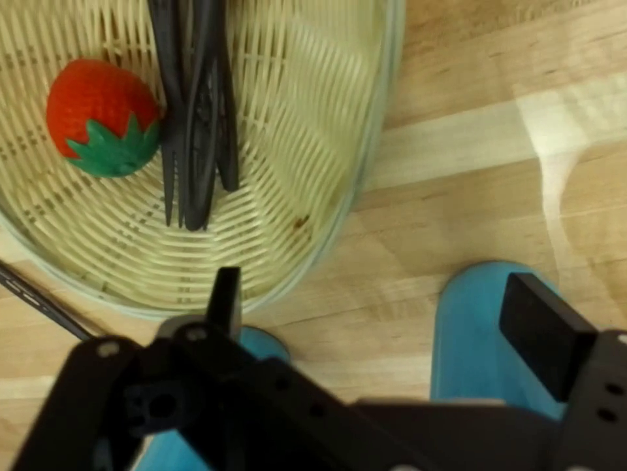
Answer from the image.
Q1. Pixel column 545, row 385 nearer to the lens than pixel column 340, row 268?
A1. Yep.

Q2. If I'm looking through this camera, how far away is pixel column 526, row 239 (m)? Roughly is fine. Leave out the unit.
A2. 0.22

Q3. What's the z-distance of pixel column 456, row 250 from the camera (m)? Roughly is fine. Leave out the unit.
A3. 0.23

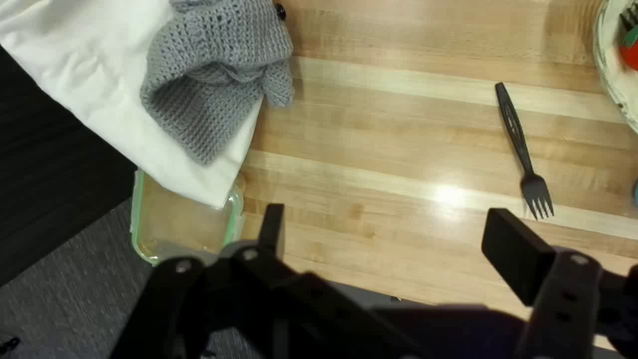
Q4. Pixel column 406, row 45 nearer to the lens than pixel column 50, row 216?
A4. Yep.

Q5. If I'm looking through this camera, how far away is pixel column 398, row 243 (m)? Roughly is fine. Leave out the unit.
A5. 0.52

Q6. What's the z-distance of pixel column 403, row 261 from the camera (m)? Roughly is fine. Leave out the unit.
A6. 0.53

